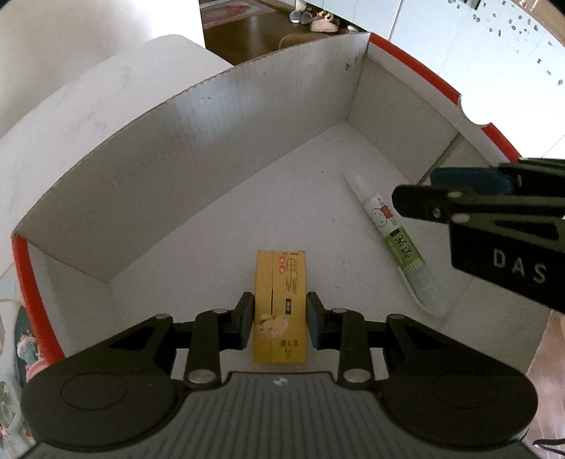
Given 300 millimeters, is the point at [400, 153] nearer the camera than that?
yes
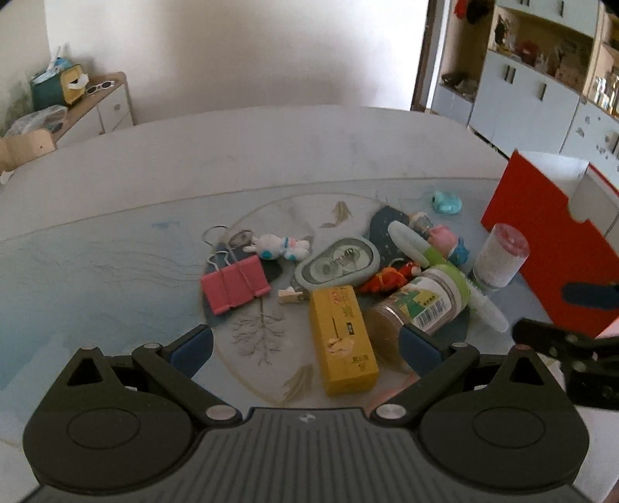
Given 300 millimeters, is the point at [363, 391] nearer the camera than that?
yes
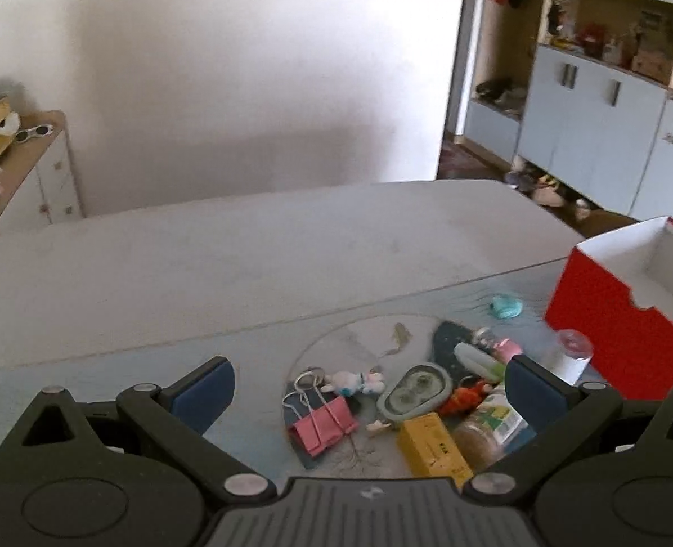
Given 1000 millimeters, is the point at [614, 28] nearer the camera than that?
no
